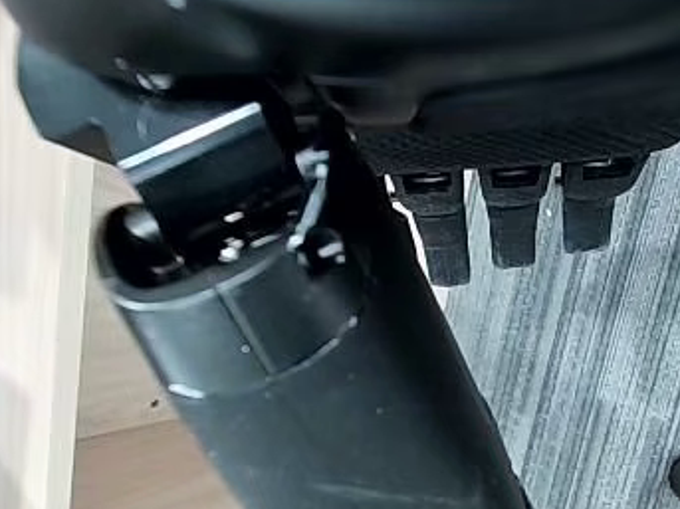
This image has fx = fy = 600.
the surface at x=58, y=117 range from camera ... 6.0 centimetres
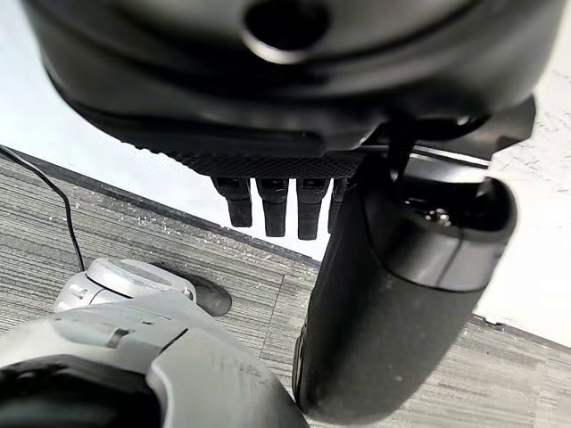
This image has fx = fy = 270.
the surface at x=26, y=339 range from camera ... 6.1 centimetres
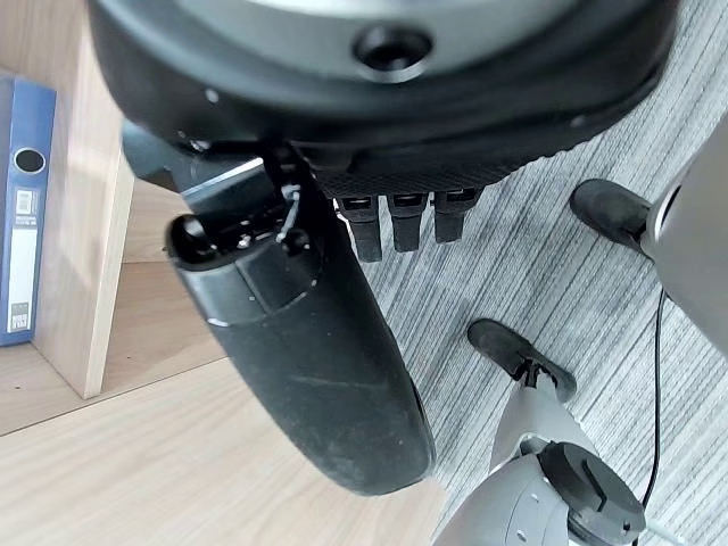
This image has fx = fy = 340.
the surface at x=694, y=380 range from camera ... 50.6 centimetres
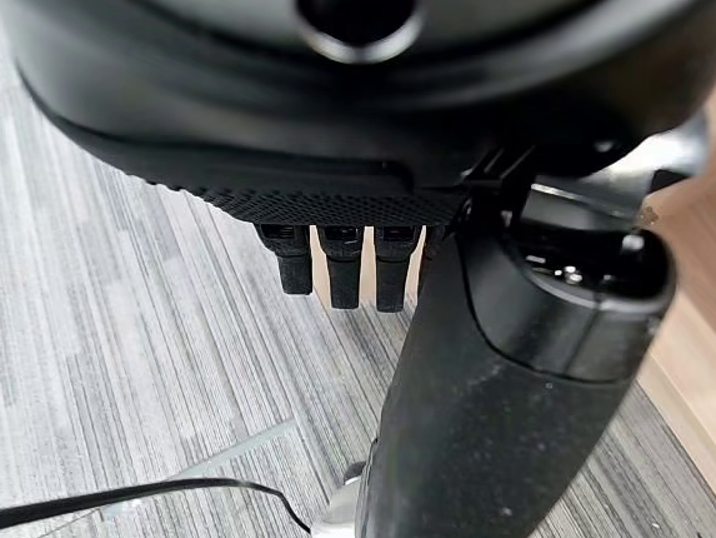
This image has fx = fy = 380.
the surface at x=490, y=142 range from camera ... 5.3 centimetres
